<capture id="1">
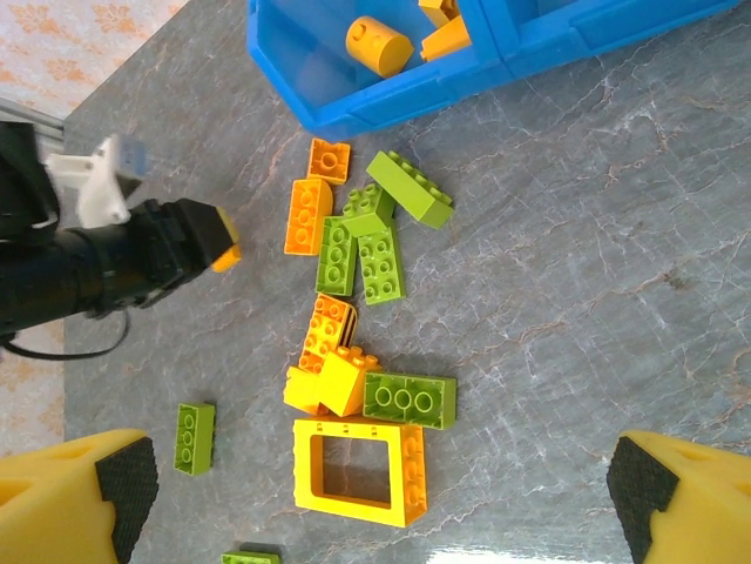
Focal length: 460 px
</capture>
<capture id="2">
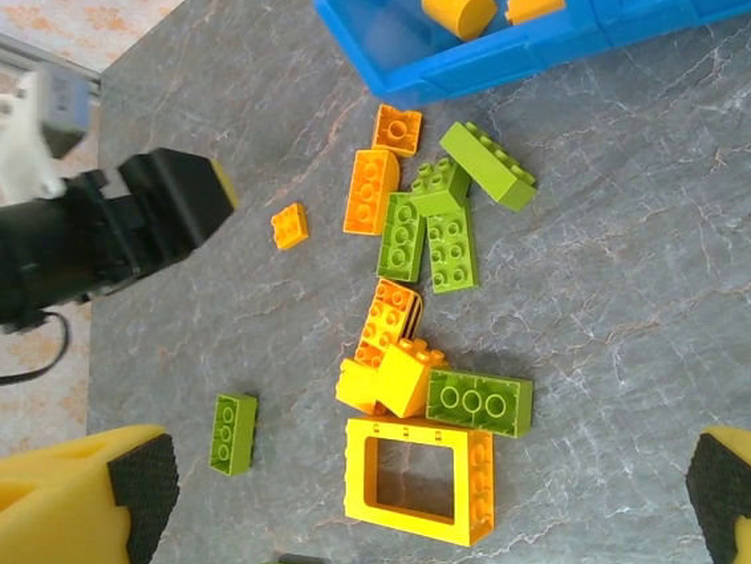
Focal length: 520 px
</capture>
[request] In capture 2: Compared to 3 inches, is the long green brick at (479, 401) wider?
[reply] No
